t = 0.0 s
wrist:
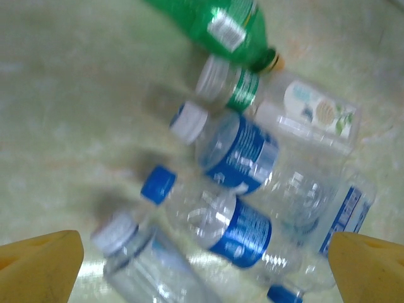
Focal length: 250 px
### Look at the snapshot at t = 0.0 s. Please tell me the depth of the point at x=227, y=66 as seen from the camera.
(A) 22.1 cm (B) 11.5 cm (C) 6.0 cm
A

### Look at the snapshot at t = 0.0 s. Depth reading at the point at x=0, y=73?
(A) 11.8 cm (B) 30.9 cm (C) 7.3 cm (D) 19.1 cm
D

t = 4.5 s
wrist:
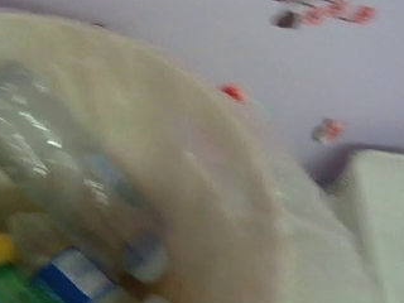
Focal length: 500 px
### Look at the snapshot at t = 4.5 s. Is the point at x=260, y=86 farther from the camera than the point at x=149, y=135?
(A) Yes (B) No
A

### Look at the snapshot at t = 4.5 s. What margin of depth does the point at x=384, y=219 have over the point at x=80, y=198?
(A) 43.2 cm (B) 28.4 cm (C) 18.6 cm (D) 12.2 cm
C

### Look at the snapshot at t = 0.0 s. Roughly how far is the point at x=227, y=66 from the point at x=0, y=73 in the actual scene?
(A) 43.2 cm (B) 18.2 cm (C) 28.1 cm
B

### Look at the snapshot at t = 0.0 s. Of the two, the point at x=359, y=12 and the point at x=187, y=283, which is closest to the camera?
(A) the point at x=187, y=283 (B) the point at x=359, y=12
A

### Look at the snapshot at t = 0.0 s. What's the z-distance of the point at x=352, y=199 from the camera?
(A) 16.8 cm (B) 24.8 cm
B

